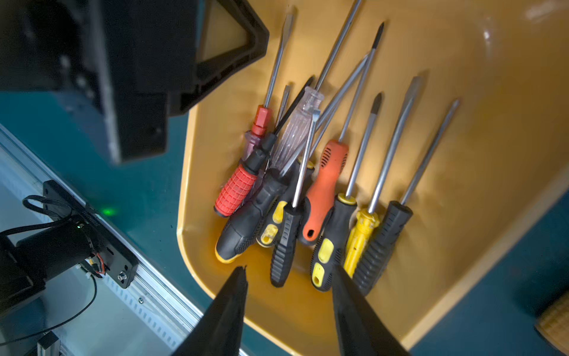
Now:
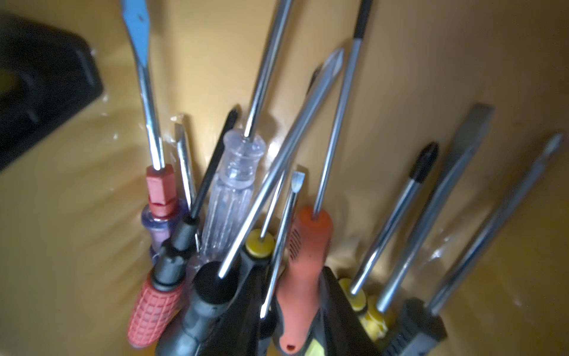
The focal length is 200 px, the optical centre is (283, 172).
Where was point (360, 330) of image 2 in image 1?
on the gripper
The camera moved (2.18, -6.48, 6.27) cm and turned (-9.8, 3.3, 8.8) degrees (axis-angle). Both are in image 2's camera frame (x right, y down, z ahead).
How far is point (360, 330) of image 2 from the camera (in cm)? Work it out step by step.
Same point in image 1: it moves with the camera, so can't triangulate
Depth ≈ 6.1 cm
